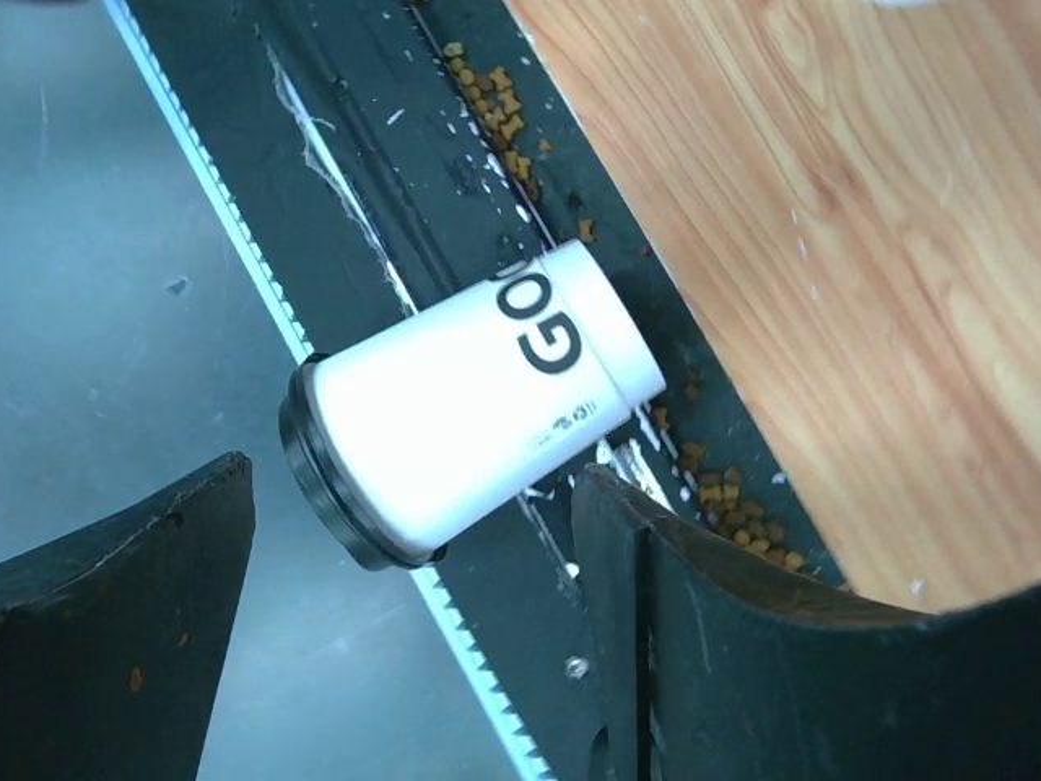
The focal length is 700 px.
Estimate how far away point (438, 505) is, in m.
0.227
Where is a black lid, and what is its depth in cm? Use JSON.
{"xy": [347, 519], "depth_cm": 22.5}
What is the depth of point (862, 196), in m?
0.239
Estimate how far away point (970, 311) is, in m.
0.231
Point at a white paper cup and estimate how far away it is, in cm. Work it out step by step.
Position in the image: (433, 418)
Endpoints: (308, 497), (621, 304)
Size in pixels = √((621 − 308)² + (497 − 304)²) = 368 px
Actual size ≈ 11.9 cm
Depth = focal length × actual size / size in pixels = 700 × 11.9 / 368 = 22.6 cm
